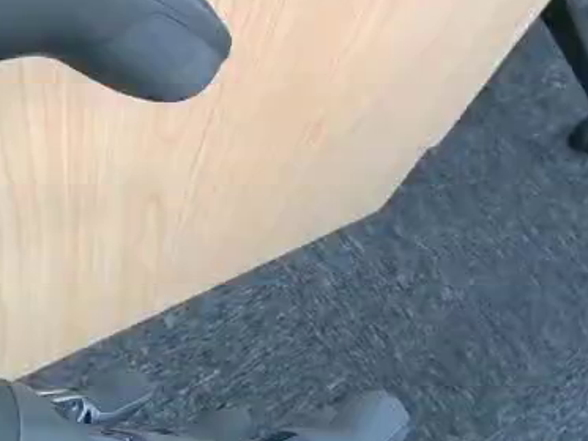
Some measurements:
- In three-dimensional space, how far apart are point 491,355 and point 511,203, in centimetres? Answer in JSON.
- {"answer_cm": 28.2}
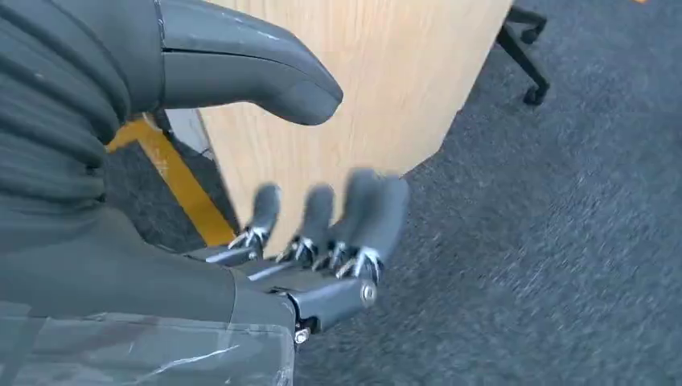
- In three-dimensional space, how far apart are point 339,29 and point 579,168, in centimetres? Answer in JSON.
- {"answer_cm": 102.1}
